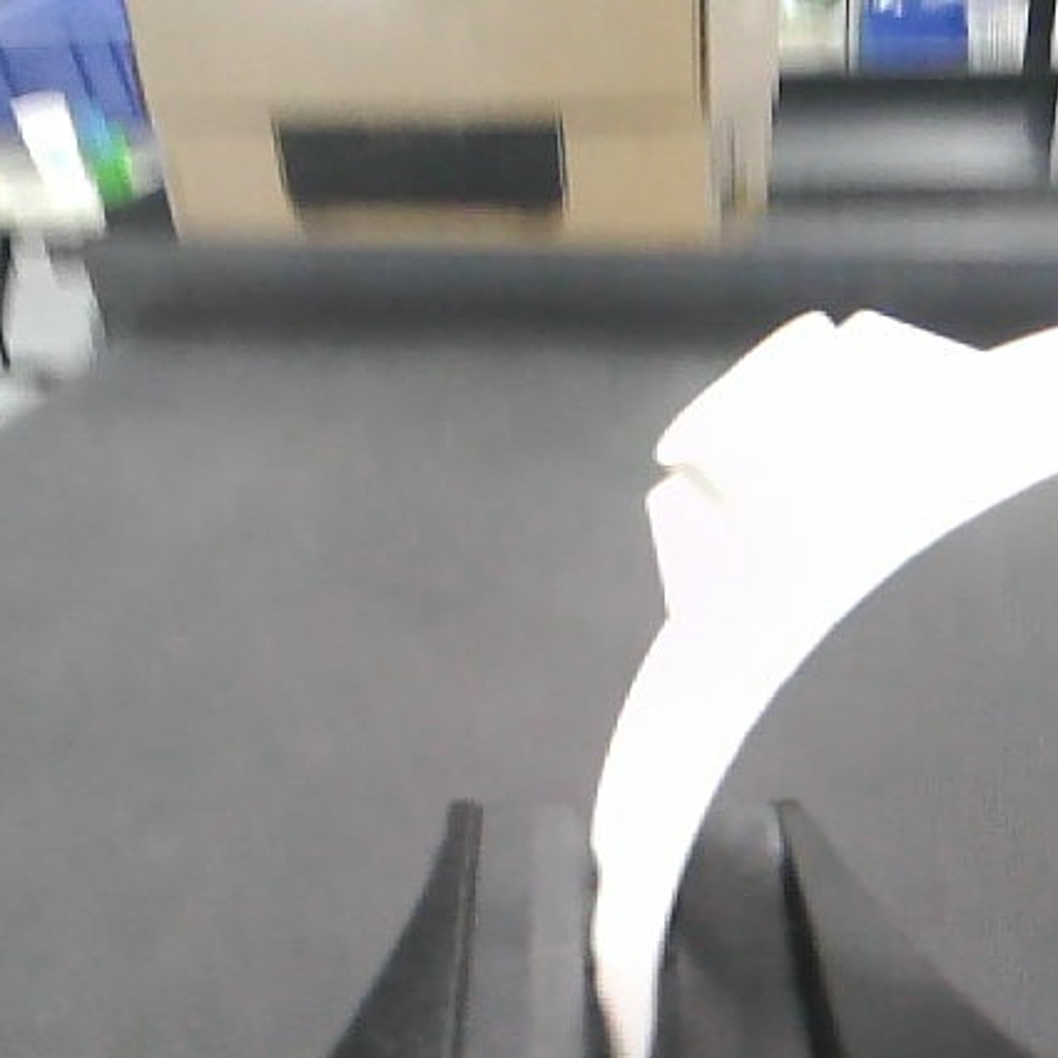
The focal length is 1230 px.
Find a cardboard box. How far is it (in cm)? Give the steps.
Pixel: (494, 123)
Edges: (155, 121), (770, 121)
Span in pixels = 770 - 155 = 615 px
Actual span ≈ 49.3 cm
Distance = focal length × actual span / span in pixels = 1230 × 49.3 / 615 = 98.6 cm
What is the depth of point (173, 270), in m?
1.030
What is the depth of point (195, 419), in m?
0.919
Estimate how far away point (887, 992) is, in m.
0.083
